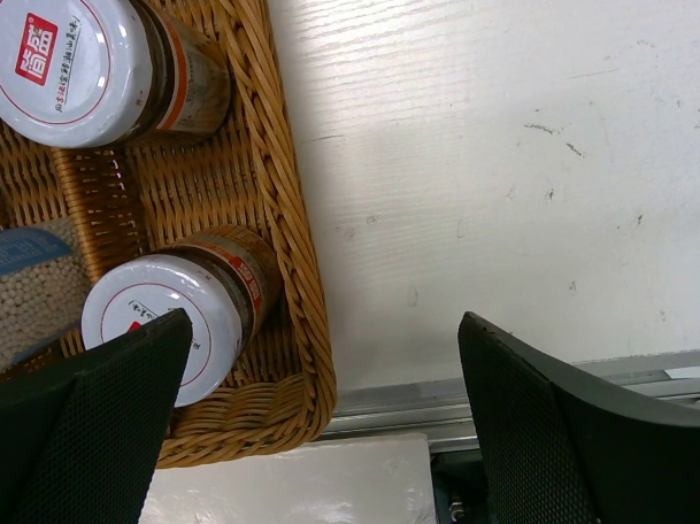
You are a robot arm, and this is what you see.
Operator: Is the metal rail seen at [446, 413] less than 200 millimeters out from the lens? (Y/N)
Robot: N
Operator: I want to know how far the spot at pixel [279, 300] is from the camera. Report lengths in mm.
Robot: about 266 millimeters
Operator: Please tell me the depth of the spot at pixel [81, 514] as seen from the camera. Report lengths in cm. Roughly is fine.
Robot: about 9 centimeters
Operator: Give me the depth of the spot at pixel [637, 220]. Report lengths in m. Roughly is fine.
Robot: about 0.25 meters
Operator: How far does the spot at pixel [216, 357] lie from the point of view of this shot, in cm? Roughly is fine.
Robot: about 17 centimeters
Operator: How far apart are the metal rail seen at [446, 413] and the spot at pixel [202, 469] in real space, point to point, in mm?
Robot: about 171 millimeters
